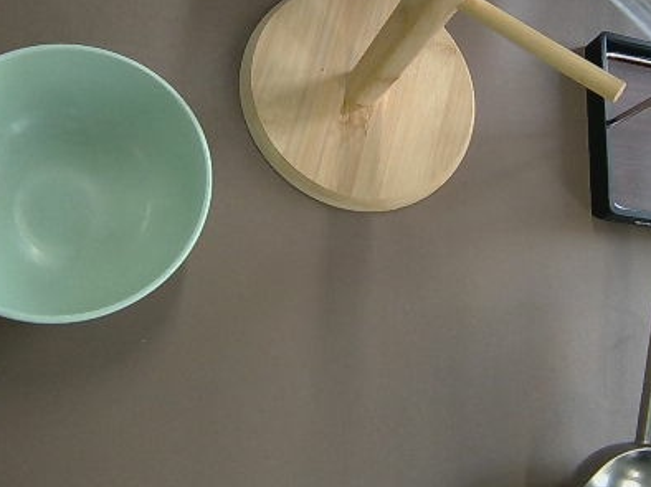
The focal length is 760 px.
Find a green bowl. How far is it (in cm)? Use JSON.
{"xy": [58, 164], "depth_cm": 39.4}
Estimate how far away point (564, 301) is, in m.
0.470
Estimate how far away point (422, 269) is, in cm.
45.0
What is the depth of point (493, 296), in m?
0.458
